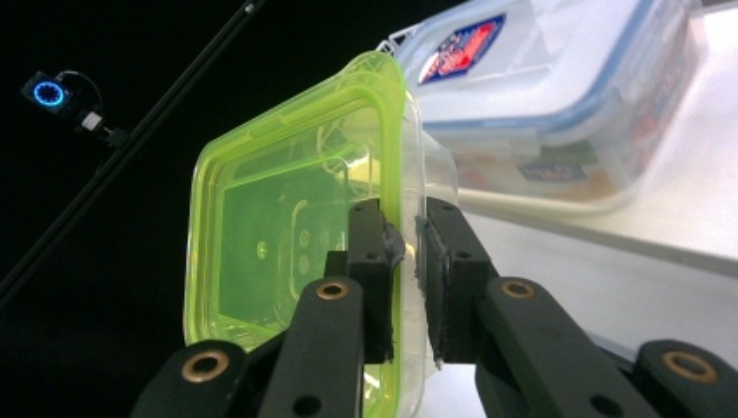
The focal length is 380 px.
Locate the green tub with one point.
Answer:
(288, 244)

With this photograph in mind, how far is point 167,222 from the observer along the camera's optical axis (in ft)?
3.48

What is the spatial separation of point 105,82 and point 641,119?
111.4 cm

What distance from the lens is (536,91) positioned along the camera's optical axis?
159mm

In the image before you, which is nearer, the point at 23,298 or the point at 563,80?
the point at 563,80

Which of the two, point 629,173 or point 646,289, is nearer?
point 629,173

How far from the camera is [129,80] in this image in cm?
95.1

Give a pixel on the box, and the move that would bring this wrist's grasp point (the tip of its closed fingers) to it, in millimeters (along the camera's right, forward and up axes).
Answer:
(559, 114), offset (65, 33, 43)

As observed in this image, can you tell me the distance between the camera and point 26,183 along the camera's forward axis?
0.88m

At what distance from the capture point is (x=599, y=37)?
0.15 m

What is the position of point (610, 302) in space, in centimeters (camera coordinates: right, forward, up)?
(21.3, 33.1, -8.2)

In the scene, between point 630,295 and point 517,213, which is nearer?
point 517,213

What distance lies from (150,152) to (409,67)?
3.154ft

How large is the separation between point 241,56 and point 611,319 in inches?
42.53

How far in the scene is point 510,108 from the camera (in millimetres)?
164

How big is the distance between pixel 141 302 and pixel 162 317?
0.07 metres

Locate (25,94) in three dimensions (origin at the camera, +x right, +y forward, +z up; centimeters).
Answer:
(-75.4, 82.6, 25.0)

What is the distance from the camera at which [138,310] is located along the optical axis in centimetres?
106.6

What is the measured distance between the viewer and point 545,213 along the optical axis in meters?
0.20
